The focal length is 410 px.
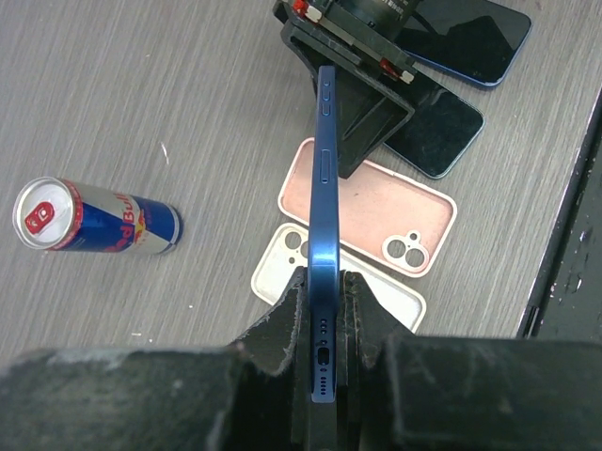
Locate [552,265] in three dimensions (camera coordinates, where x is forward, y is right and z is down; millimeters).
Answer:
(315, 207, 33)

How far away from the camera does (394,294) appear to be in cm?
34.7

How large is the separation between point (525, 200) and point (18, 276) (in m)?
0.53

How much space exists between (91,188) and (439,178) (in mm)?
282

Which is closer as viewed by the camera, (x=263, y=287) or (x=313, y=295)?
(x=313, y=295)

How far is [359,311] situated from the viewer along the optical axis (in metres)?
0.10

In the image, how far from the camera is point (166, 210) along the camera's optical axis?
0.40 meters

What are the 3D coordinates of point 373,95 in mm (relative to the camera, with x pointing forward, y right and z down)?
(278, 51, -90)

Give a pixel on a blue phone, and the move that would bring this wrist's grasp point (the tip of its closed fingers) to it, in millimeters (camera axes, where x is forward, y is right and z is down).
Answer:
[323, 189], offset (-34, -4, -29)

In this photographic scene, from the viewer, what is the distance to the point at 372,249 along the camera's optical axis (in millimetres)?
358

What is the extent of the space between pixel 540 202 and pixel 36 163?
0.53 m

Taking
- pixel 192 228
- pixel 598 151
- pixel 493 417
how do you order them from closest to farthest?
pixel 493 417, pixel 598 151, pixel 192 228

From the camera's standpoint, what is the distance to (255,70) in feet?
1.36

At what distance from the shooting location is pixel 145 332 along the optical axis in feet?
1.39

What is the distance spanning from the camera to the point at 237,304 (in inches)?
15.56

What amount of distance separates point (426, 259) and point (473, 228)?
4.8 cm

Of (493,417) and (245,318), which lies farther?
(245,318)

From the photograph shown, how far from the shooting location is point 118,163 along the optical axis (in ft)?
1.49
